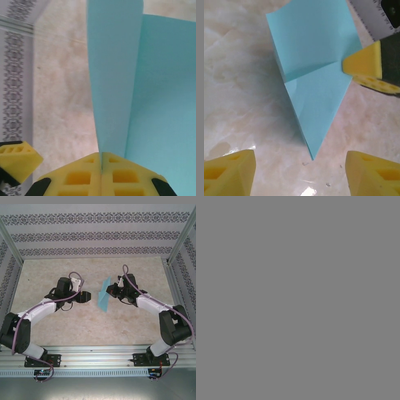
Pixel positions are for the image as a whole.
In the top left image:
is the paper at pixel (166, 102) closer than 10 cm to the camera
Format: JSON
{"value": false}
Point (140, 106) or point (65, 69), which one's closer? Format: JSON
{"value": "point (140, 106)"}
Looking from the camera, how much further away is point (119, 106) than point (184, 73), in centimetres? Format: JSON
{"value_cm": 3.4}
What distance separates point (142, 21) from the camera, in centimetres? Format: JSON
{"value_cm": 21.8}
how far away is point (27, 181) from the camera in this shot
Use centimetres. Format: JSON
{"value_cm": 67.2}
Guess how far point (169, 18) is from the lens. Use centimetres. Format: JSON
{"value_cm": 19.7}
